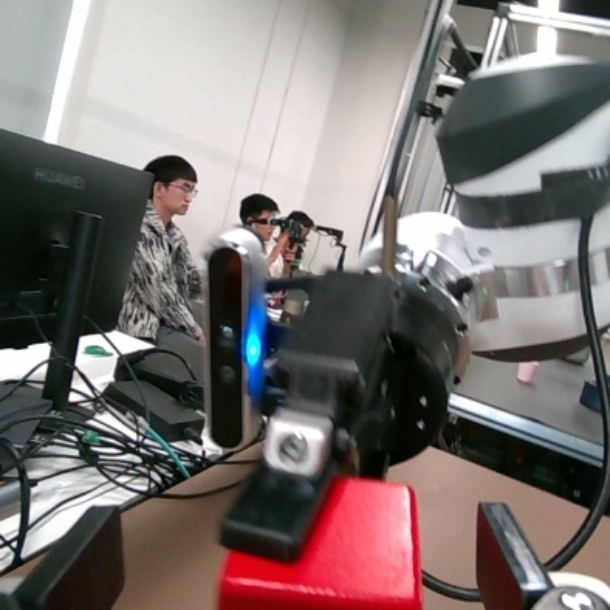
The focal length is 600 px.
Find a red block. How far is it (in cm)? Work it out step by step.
Position in the image: (349, 595)
Endpoints: (225, 565), (420, 565)
Size in pixels = 420 - 225 = 195 px
True size ≈ 5.4 cm
Depth = focal length · true size / size in pixels = 600 · 5.4 / 195 = 16.6 cm
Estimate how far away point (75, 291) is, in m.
0.922
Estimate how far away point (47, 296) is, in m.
0.964
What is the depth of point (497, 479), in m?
1.218
